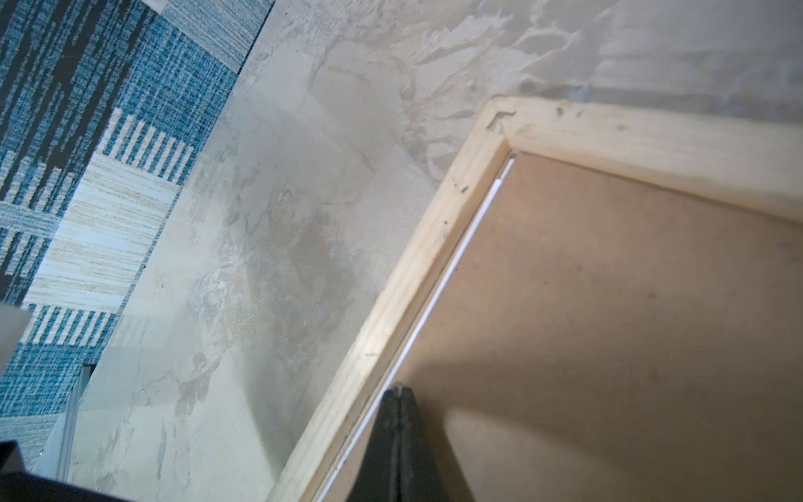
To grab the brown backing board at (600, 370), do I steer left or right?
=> Easy: right.
